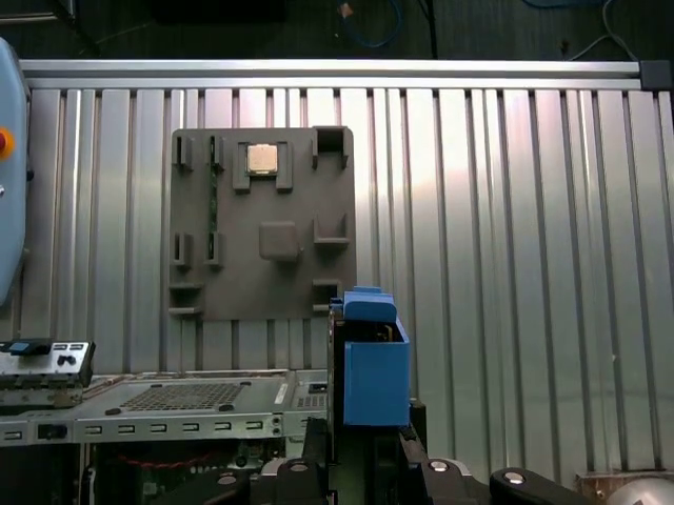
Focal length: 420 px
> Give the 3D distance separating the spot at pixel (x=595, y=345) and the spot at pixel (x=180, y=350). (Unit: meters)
0.471 m
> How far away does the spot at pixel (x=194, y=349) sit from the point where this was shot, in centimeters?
45.4 cm
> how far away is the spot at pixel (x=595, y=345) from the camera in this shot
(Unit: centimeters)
47.7 cm
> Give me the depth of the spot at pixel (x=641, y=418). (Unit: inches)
18.6 in
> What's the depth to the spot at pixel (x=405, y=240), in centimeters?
48.0 cm
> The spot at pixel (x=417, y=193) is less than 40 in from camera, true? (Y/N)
Y
